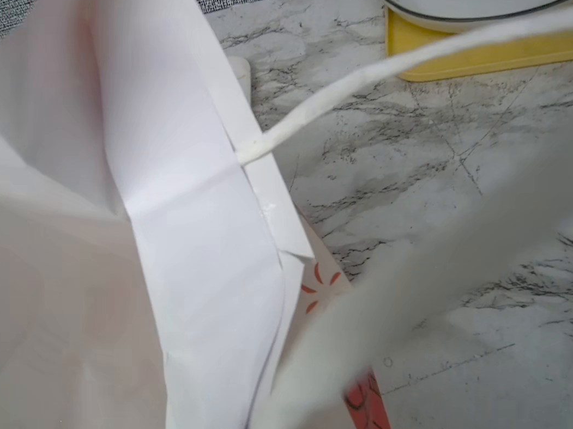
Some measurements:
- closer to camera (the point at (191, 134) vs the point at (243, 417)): the point at (243, 417)
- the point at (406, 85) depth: 38.9 cm
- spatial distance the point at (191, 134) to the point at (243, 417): 7.0 cm
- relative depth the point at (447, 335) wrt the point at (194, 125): 16.0 cm
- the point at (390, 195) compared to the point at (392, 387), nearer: the point at (392, 387)
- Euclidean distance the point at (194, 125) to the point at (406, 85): 33.3 cm
